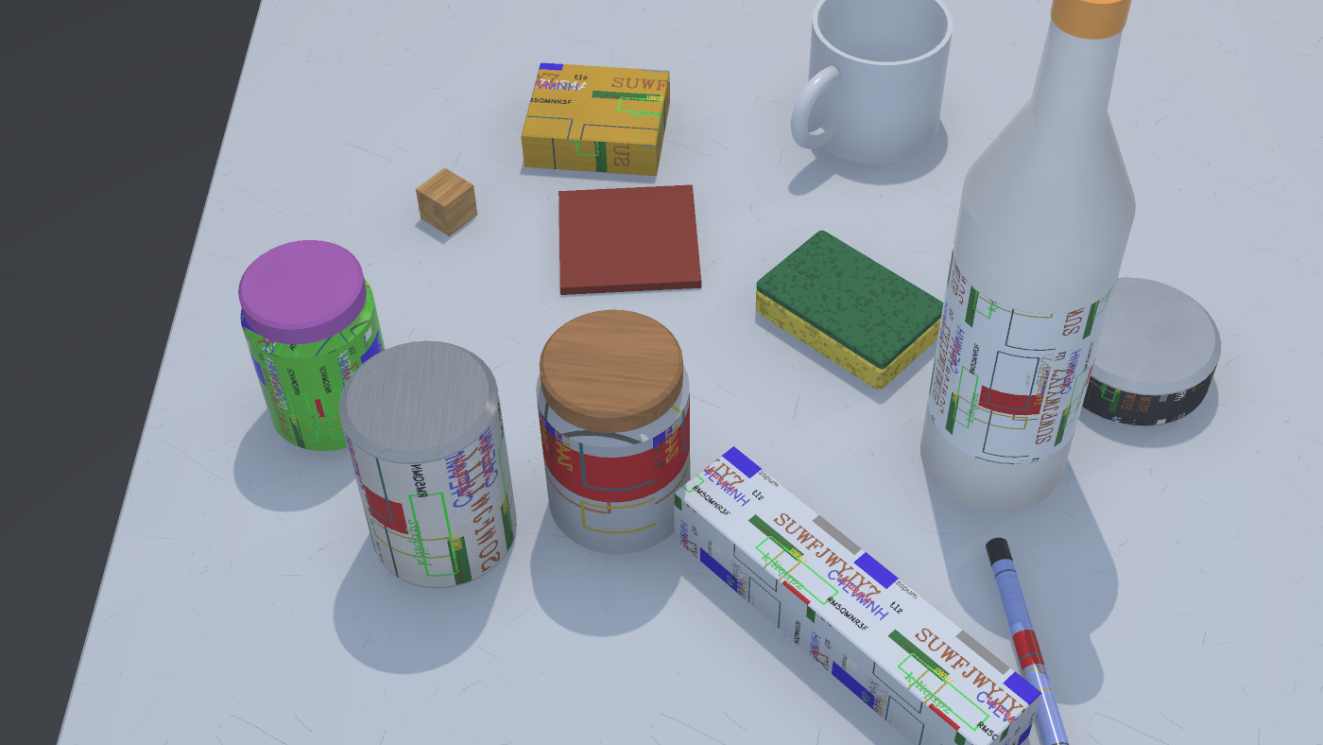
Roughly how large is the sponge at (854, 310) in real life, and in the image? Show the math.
True span ≈ 9.5 cm
Edges: (780, 262), (921, 353)
Apparent span = √((921 − 780)² + (353 − 262)²) = 168 px
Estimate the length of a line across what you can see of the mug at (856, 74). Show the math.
True span ≈ 8.2 cm
Edges: (808, 68), (943, 87)
Apparent span = √((943 − 808)² + (87 − 68)²) = 136 px
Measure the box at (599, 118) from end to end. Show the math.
True span ≈ 8.7 cm
Edges: (527, 114), (665, 123)
Apparent span = √((665 − 527)² + (123 − 114)²) = 138 px
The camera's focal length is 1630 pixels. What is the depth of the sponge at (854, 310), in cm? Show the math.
Depth = focal length × true span ÷ apparent span = 1630 × 9.5 ÷ 168 = 92.2 cm
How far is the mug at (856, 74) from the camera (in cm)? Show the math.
Depth = focal length × true span ÷ apparent span = 1630 × 8.2 ÷ 136 = 98.3 cm
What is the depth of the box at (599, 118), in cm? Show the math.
Depth = focal length × true span ÷ apparent span = 1630 × 8.7 ÷ 138 = 102.8 cm
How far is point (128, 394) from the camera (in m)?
1.97
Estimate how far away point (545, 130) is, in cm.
100.3
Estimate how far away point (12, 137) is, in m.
2.28
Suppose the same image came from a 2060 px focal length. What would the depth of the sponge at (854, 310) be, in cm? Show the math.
Depth = focal length × true span ÷ apparent span = 2060 × 9.5 ÷ 168 = 116.5 cm
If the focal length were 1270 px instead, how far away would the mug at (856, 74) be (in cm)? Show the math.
Depth = focal length × true span ÷ apparent span = 1270 × 8.2 ÷ 136 = 76.6 cm
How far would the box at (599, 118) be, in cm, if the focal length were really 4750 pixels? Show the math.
Depth = focal length × true span ÷ apparent span = 4750 × 8.7 ÷ 138 = 299.5 cm
